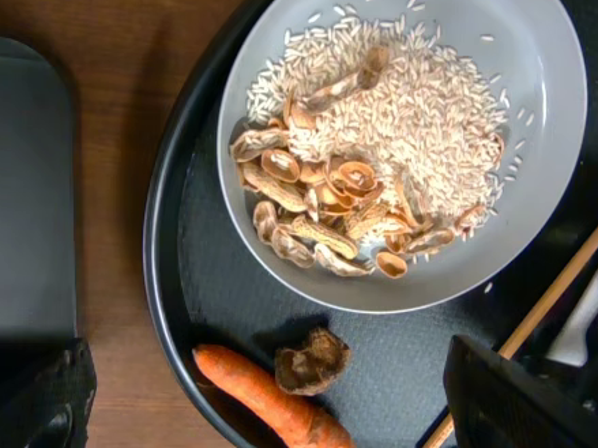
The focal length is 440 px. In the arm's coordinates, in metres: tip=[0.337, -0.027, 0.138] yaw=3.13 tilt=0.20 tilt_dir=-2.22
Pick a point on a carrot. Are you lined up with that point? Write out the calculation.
Carrot: pixel (273, 401)
Going straight down, the gripper lands at: (240, 194)
Offset right in the picture ~ 0.016 m
Offset up in the picture ~ -0.117 m
Picture right, in the arm's axes = (cos(yaw), sin(yaw)) = (cos(3.13), sin(3.13)) = (-1.000, 0.012)
Picture up, in the arm's axes = (-sin(yaw), cos(yaw)) = (-0.012, -1.000)
Move = offset right * picture right + offset up * picture up = 0.016 * (-1.000, 0.012) + (-0.117) * (-0.012, -1.000) = (-0.015, 0.117) m
Goal = tip + move = (0.337, -0.027) + (-0.015, 0.117) = (0.322, 0.090) m
Distance to move = sqrt((-0.015)**2 + 0.117**2) = 0.118 m
Lined up (within 0.02 m)? 0.118 >= 0.02, so no
